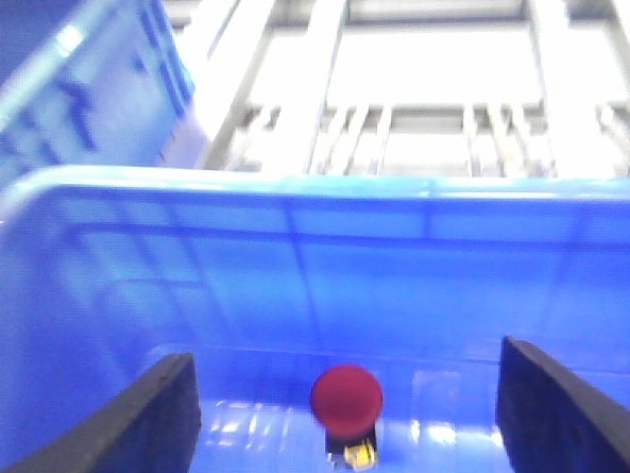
The gripper's remaining advance to be level with the red button is 5.2 in.
The gap from the gripper tips to the blue crate at [98, 95] is around 14.9 in.
To face the red button head-on, the arm should shift in its camera frame down.
